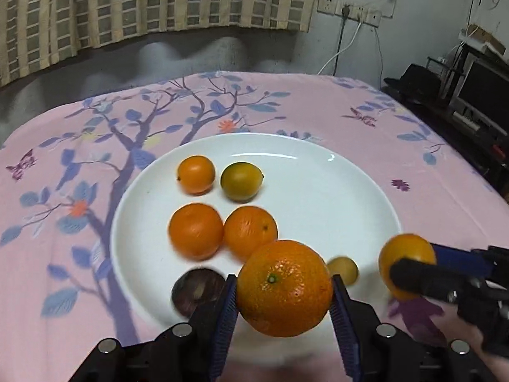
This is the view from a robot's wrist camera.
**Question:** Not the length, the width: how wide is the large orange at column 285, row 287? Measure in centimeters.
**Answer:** 4.1

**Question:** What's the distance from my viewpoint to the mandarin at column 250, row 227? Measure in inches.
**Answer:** 7.5

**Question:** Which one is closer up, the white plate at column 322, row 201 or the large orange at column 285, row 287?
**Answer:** large orange

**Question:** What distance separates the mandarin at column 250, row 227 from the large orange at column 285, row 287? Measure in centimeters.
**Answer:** 9.6

